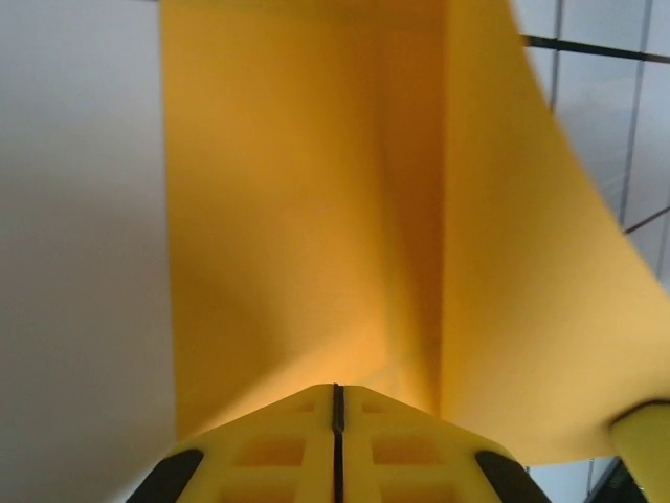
Q: pixel x=131, y=44 vs pixel x=285, y=163, which is further away
A: pixel x=285, y=163 B: pixel x=131, y=44
A: A: pixel x=285, y=163
Q: pixel x=240, y=396 vs pixel x=16, y=374, which is further away
A: pixel x=240, y=396 B: pixel x=16, y=374
A: A: pixel x=240, y=396
Q: Tell me how far into the scene pixel x=96, y=480 sits, measured from the camera.
A: 8 centimeters B: 4 centimeters C: 16 centimeters D: 2 centimeters
A: A: 8 centimeters
Q: Any idea how far pixel x=108, y=341 is from pixel x=96, y=480?
A: 4 centimeters B: 3 centimeters
A: B: 3 centimeters
Q: Has pixel x=108, y=341 got more than 4 centimeters of space between it and the camera?
A: Yes B: No
A: A: Yes
